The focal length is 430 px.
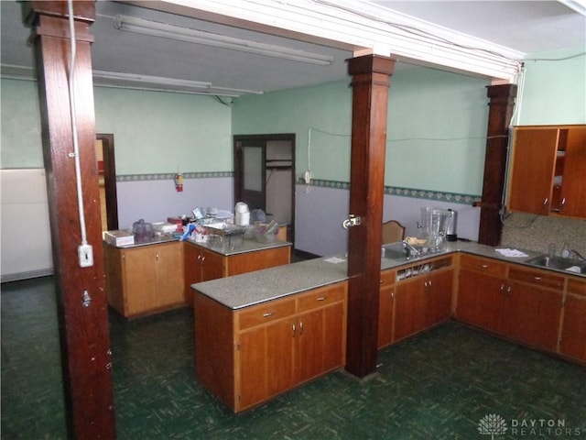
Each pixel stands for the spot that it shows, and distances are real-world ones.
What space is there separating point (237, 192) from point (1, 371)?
5028mm

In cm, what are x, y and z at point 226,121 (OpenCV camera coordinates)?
(-122, -182, 795)

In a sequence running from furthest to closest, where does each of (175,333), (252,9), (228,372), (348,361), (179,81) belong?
(179,81)
(175,333)
(348,361)
(228,372)
(252,9)

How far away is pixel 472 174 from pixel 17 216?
5715mm

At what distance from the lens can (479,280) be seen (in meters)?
4.28

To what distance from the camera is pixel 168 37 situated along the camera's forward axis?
347cm

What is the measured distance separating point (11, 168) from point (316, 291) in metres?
4.95

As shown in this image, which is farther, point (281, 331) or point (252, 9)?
point (281, 331)

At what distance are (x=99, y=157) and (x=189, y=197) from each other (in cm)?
331

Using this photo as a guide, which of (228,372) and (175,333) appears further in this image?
(175,333)

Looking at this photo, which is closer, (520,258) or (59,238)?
(59,238)

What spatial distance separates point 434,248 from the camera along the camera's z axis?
173 inches

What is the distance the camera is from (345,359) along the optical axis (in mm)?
3543

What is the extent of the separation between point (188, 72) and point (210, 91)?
1703 millimetres

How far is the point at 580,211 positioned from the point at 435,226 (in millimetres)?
1455

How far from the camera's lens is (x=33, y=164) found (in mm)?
6004

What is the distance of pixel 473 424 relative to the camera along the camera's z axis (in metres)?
2.93

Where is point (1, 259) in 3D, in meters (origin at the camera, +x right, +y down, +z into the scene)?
(-3.74, 0.51, 5.54)

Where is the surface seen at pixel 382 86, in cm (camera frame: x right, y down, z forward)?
(64, -96, 309)

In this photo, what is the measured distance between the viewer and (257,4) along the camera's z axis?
7.66ft

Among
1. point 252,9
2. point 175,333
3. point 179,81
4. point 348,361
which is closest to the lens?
point 252,9

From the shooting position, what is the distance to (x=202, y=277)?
14.9 feet

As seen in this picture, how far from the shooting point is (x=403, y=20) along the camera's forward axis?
3033 millimetres
